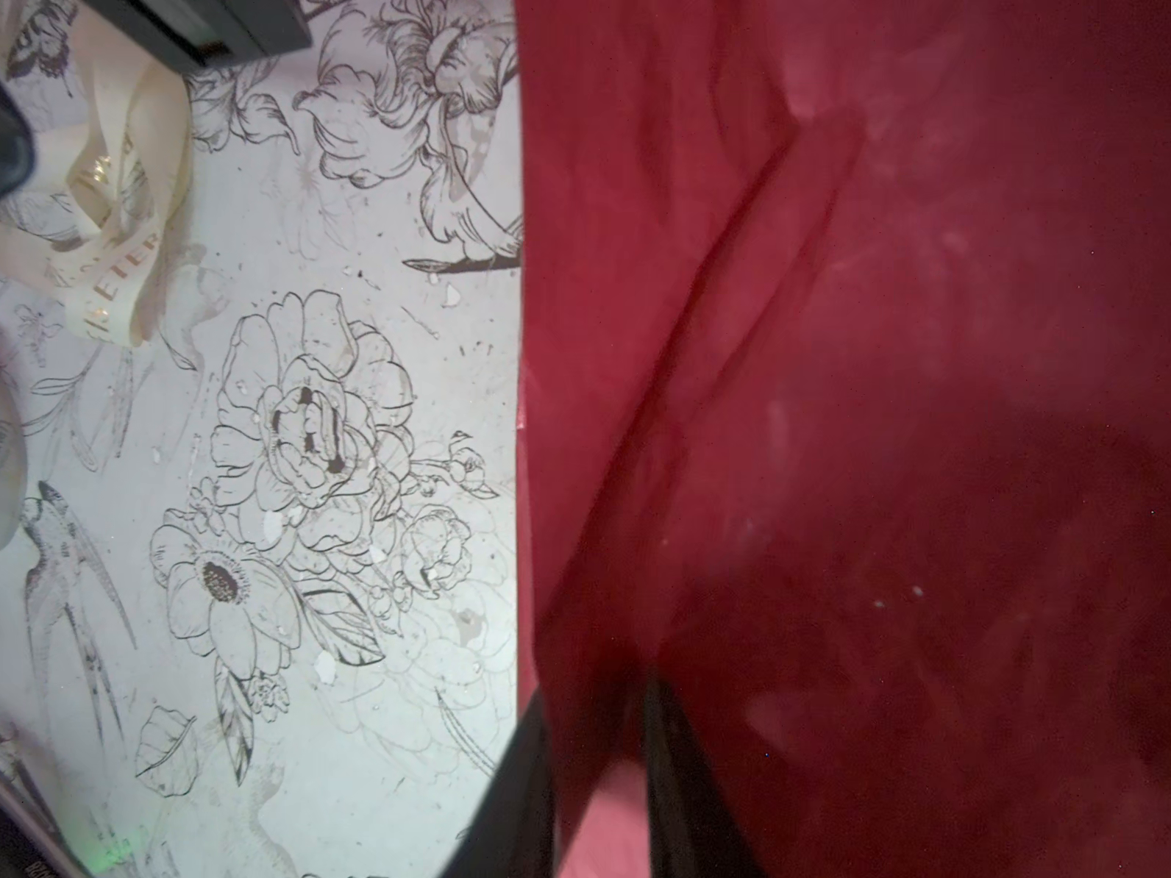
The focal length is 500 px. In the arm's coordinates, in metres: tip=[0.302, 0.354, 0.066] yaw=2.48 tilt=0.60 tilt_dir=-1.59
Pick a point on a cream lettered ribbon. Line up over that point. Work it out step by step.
Cream lettered ribbon: at (112, 229)
Spot straight below the gripper: (663, 615)
Gap right in the picture: about -0.243 m
Gap up in the picture: about 0.133 m
Picture right, in the arm's axes = (cos(yaw), sin(yaw)) = (cos(2.48), sin(2.48)) = (-0.789, 0.614)
Picture up, in the arm's axes = (-sin(yaw), cos(yaw)) = (-0.614, -0.789)
Move = gap right * picture right + gap up * picture up = -0.243 * (-0.789, 0.614) + 0.133 * (-0.614, -0.789) = (0.110, -0.254) m
Goal = tip + move = (0.302, 0.354) + (0.110, -0.254) = (0.412, 0.100) m
Length of the move = sqrt(0.110^2 + (-0.254)^2) = 0.277 m
Lined up before the move (within 0.02 m)? 0.277 >= 0.02, so no
